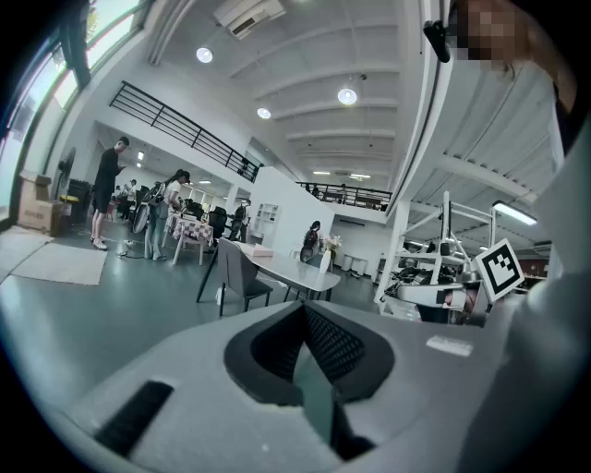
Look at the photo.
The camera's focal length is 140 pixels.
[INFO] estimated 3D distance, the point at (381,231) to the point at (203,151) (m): 7.67
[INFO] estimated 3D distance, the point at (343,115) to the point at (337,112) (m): 0.30
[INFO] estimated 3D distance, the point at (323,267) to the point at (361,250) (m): 5.31
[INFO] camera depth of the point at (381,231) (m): 5.54
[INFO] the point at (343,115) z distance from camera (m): 4.66
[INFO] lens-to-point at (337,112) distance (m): 4.63
